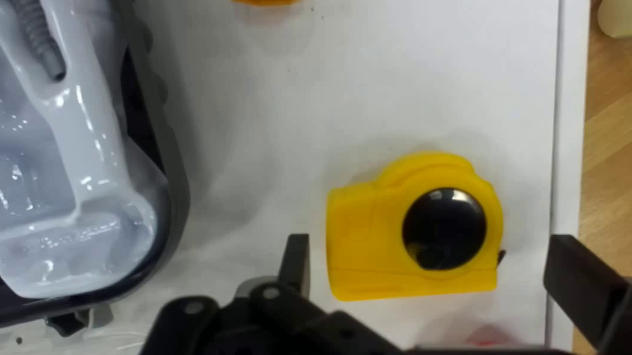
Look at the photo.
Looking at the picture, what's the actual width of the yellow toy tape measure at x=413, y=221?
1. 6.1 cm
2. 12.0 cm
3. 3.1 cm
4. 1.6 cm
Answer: 1
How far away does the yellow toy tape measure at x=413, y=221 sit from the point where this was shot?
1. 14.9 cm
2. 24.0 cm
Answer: 1
